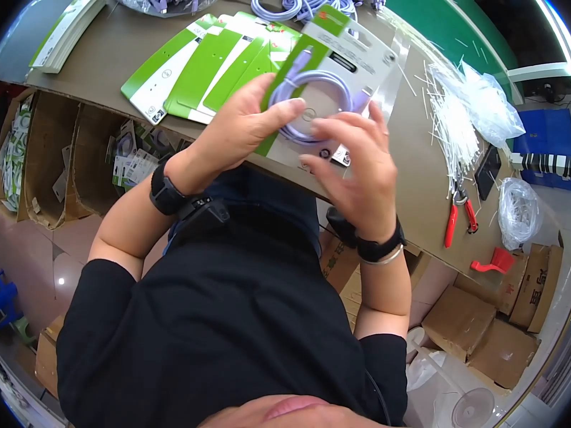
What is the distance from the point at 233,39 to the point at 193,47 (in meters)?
0.059

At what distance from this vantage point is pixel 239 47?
0.763 ft

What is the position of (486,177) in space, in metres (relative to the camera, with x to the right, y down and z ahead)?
(0.487, -0.092, 0.356)

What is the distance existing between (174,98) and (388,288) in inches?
15.42

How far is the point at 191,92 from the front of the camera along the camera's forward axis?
0.234 metres

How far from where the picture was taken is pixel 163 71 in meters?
0.222

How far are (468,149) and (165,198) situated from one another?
53.0 centimetres

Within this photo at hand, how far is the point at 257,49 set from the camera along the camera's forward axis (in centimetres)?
23.9

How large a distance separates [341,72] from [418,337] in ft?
6.548

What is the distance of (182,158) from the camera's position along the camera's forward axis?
191mm

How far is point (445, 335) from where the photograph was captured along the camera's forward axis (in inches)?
43.83

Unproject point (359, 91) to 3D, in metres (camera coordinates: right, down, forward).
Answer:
(0.075, -0.126, 0.190)

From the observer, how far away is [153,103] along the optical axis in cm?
22.9

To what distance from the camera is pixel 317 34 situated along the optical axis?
0.154m

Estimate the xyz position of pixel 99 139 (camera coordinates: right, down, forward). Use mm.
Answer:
(-646, -263, 522)

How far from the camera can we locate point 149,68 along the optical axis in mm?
214
